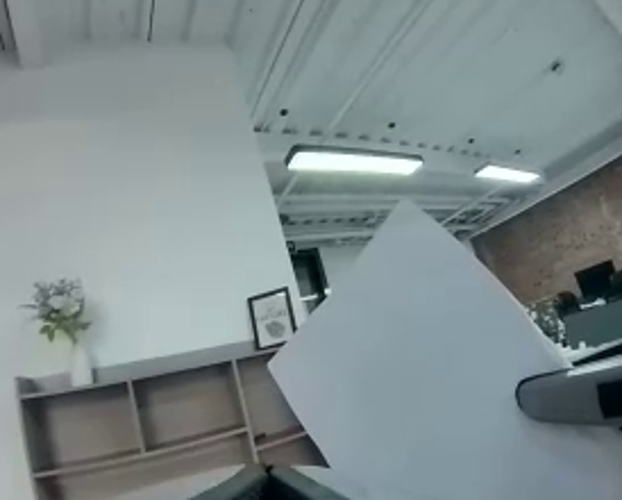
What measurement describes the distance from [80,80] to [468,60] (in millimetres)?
2686

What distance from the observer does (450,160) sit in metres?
3.87

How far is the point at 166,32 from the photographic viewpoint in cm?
165.7

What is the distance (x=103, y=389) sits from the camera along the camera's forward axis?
89.6 cm

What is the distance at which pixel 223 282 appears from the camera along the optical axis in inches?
48.64

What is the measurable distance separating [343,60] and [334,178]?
1.43 m

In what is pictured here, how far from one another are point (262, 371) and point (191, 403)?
27.2cm

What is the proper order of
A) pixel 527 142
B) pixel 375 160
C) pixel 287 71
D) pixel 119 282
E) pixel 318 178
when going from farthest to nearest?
pixel 527 142, pixel 318 178, pixel 375 160, pixel 287 71, pixel 119 282

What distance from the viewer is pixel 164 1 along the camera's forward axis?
1483 millimetres

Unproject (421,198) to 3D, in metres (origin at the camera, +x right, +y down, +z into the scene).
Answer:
(1.483, -0.702, 4.641)

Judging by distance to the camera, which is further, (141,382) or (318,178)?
(318,178)

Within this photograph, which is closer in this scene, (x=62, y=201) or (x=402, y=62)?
(x=62, y=201)

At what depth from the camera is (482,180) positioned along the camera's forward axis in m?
4.63

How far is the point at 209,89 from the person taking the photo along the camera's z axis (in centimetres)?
164.0

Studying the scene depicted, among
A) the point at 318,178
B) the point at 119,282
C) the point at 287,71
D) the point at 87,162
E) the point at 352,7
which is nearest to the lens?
the point at 119,282

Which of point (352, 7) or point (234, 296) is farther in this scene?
point (352, 7)

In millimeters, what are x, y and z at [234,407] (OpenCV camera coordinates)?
(-247, 525, 1043)

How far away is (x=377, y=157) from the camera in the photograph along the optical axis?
2630mm

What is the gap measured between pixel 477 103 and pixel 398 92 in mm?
969

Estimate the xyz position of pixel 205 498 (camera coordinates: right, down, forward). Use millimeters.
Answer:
(-26, 64, 72)

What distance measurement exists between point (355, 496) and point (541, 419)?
0.15 meters

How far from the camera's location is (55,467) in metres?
0.69

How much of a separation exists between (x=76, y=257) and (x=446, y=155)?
382.9 centimetres
